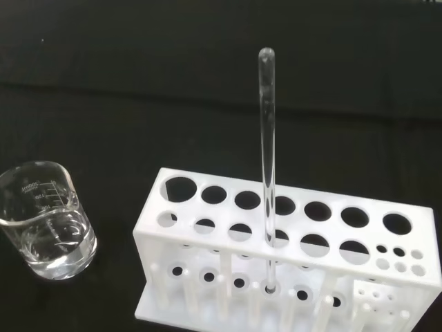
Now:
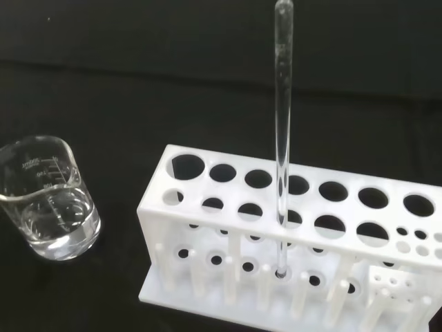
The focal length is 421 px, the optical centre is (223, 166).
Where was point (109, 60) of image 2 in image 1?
[102, 81]
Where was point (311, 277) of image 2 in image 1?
[299, 292]
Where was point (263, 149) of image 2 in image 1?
[252, 168]
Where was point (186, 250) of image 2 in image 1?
[180, 268]
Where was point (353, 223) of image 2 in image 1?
[336, 242]
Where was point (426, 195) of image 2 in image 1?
[404, 213]
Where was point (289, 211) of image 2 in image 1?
[277, 230]
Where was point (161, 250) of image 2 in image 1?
[156, 270]
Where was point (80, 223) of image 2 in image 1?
[77, 244]
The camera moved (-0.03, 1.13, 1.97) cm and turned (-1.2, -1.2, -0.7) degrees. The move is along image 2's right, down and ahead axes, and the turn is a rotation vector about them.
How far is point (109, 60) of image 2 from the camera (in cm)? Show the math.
Match in image 1: (102, 81)
Lens distortion: small
With the camera's turn undone = (102, 81) rotated by (1.2, 1.2, 0.7) degrees = (112, 71)
Disparity in y = 71 - 60 = 11 px
Pixels from centre = 71 - 166 = -95 px
Depth = (focal length · move down - pixels from centre · move ahead) / disparity = (421 · 1.13 - (-95) · 1.97) / 11 = (475.73 - (-187.15)) / 11 = 662.88 / 11 = 60.3 cm
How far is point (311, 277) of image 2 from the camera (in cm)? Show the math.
Match in image 1: (299, 292)
Lens distortion: small
With the camera's turn undone = (299, 292) rotated by (1.2, 1.2, 0.7) degrees = (306, 284)
Disparity in y = 284 - 277 = 7 px, too small to triangulate
Estimated depth ≈ 36.3 cm
